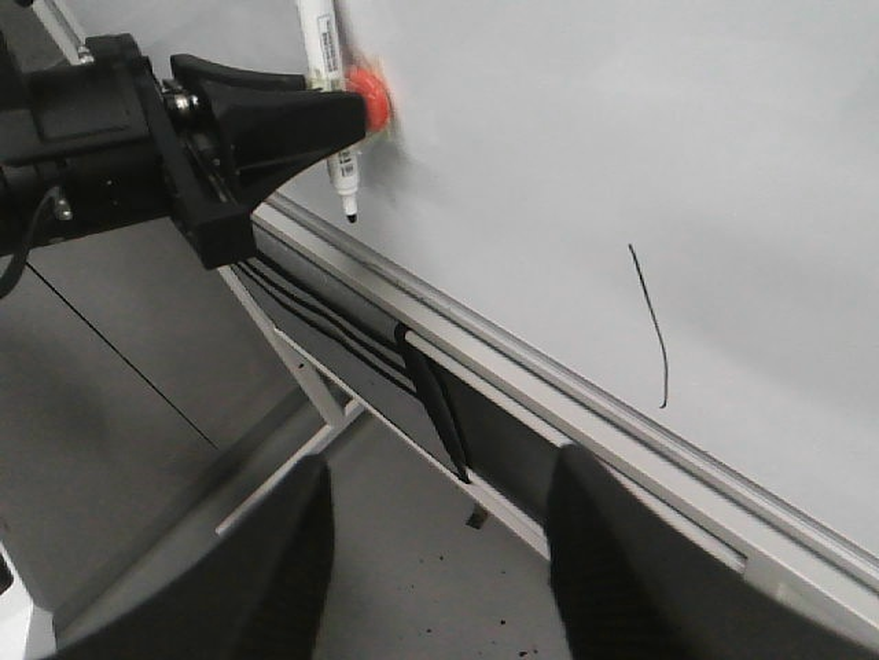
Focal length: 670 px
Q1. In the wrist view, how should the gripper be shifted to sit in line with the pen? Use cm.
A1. 4.9 cm left, 7.8 cm up

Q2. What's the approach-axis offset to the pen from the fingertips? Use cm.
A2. roughly 20.4 cm

